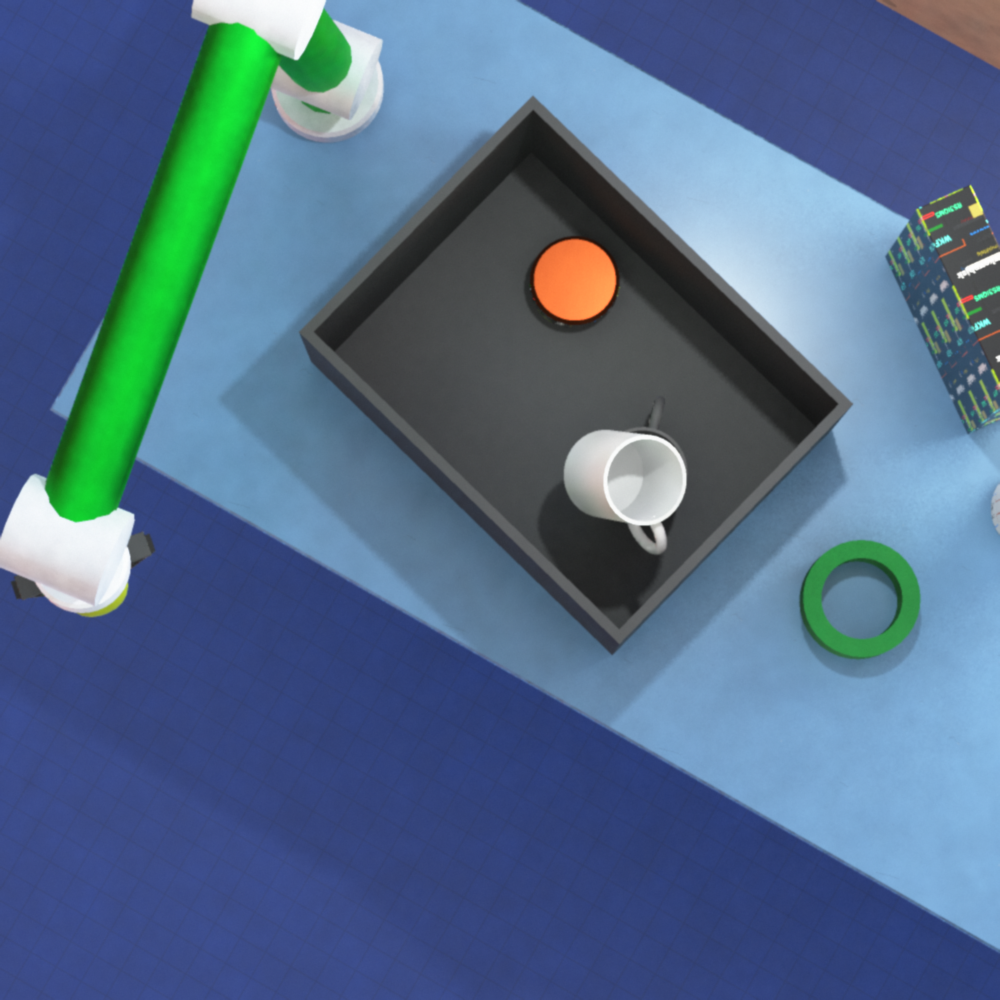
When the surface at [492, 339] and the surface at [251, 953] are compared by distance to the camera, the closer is the surface at [492, 339].
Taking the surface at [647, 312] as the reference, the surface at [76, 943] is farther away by 2.0 ft.
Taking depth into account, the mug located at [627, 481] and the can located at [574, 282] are 0.7 ft apart.
